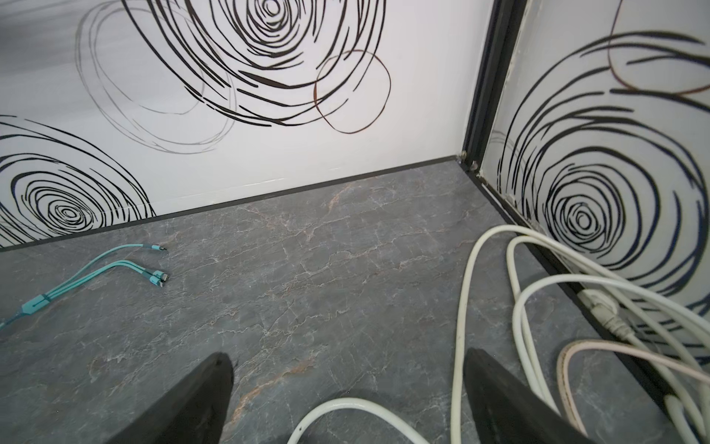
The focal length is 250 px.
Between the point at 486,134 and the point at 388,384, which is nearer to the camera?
the point at 388,384

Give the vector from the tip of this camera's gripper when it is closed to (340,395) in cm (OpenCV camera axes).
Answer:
(-0.4, 9.9, 13.2)

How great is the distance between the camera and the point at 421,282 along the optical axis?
0.953 ft

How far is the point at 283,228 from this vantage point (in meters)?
0.384

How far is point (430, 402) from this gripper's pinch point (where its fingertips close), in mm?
170

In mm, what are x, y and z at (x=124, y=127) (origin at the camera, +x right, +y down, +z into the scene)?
(-348, -136, 388)

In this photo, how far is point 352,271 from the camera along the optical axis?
1.029 feet

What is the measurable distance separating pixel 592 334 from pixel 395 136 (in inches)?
13.86

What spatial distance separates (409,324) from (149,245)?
1.317ft

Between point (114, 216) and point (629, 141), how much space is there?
763 millimetres

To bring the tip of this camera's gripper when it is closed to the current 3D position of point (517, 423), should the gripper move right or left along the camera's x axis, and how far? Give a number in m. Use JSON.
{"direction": "right", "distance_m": 0.047}

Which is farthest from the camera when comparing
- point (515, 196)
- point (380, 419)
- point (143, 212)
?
point (143, 212)

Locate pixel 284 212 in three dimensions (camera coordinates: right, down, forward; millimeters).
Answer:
(-102, -11, 408)

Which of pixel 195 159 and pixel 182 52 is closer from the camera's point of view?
pixel 182 52

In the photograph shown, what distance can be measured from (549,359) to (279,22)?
46.4 centimetres

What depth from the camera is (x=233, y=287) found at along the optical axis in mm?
321

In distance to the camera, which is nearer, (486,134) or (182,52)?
(182,52)

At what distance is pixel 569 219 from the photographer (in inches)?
12.44

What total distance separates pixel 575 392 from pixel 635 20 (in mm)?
305

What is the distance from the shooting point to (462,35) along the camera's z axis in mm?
361

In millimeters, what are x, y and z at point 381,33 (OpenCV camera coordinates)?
(48, -245, 348)

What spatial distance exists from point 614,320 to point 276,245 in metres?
0.383

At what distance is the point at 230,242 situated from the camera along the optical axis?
0.377 metres

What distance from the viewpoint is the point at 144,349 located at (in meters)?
0.280

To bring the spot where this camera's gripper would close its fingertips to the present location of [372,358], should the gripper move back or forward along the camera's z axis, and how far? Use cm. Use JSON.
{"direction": "forward", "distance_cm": 14.9}

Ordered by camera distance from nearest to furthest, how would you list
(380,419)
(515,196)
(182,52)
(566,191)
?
(380,419), (566,191), (182,52), (515,196)

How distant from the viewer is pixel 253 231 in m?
0.387
